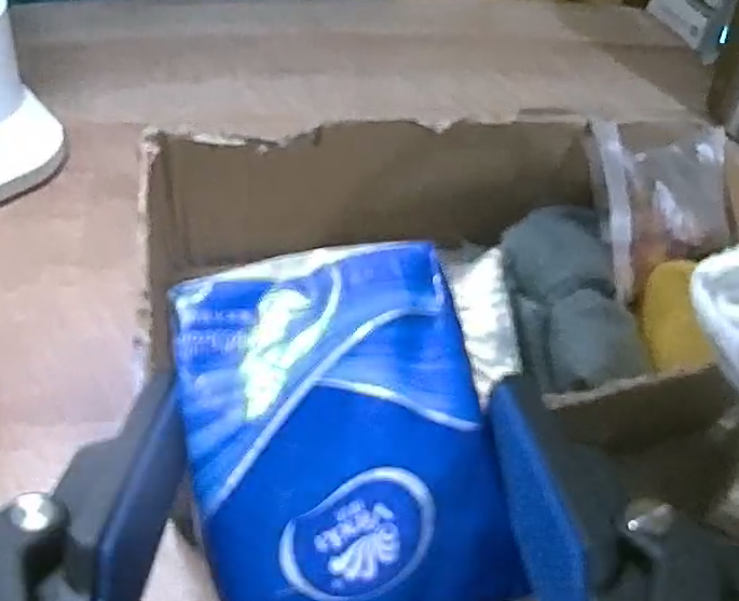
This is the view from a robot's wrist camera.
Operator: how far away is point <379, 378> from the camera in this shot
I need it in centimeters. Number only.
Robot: 11.2
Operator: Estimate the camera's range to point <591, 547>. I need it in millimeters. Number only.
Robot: 75
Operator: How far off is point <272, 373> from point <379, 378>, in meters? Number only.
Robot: 0.018
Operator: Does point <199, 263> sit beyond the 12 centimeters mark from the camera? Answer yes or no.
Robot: Yes
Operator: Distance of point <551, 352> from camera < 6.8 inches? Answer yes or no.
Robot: No
